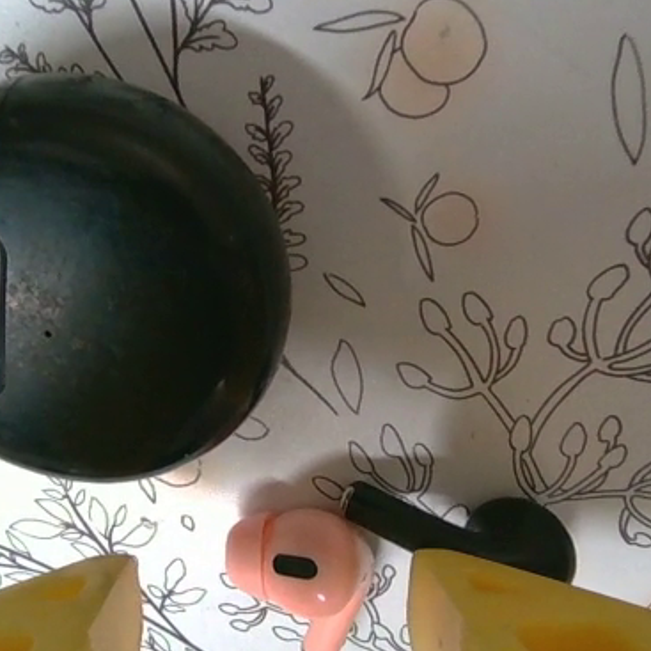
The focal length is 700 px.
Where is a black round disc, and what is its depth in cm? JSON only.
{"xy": [75, 275], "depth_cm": 7.2}
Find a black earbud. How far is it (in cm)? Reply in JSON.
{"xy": [474, 527], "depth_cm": 10.1}
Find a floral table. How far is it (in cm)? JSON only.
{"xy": [616, 162], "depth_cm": 7.9}
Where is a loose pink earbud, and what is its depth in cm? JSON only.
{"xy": [297, 570], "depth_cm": 9.8}
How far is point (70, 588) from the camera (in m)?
0.081
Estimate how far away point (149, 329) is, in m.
0.074
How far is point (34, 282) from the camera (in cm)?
7.2
